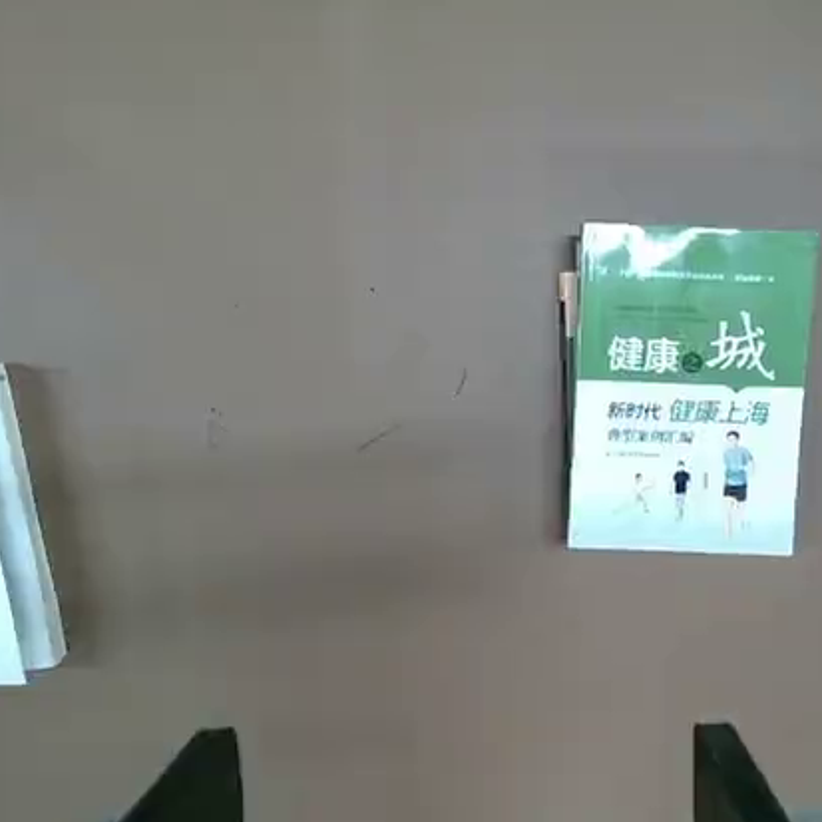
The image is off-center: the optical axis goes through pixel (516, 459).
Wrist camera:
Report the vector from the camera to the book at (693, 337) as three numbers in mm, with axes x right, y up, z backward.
(130, 89, -563)
